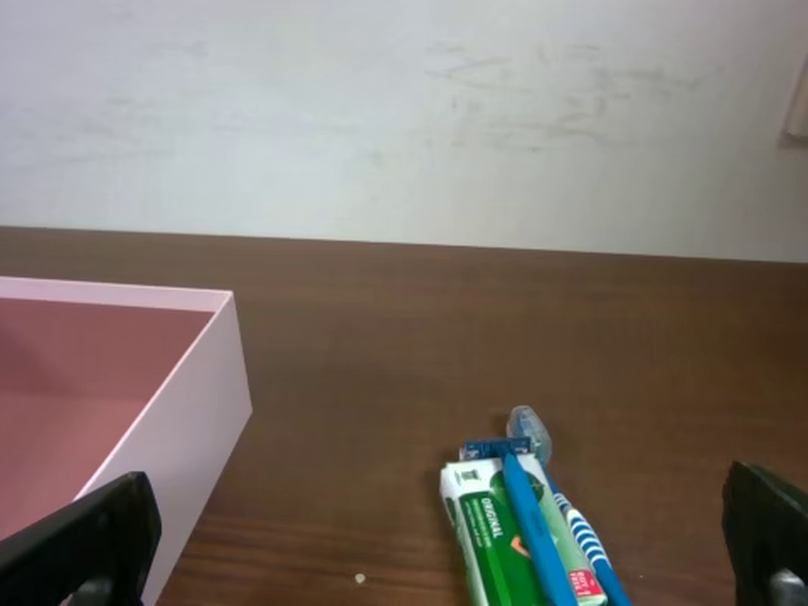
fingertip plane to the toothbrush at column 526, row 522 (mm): 117
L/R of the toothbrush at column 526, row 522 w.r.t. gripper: right
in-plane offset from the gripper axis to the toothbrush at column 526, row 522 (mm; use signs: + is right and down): 49, 128
